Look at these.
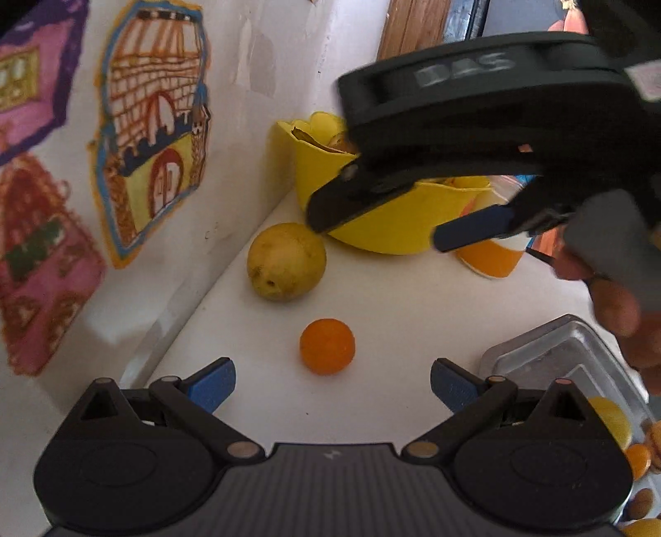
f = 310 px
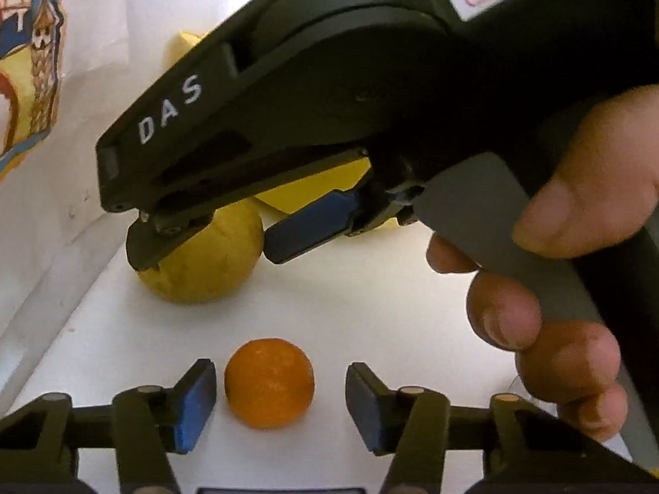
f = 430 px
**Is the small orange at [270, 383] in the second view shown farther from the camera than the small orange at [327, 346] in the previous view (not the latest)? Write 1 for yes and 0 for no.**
0

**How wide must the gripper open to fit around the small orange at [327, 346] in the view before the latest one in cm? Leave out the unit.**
3.2

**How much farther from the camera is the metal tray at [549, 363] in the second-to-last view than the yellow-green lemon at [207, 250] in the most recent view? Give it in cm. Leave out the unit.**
4.7

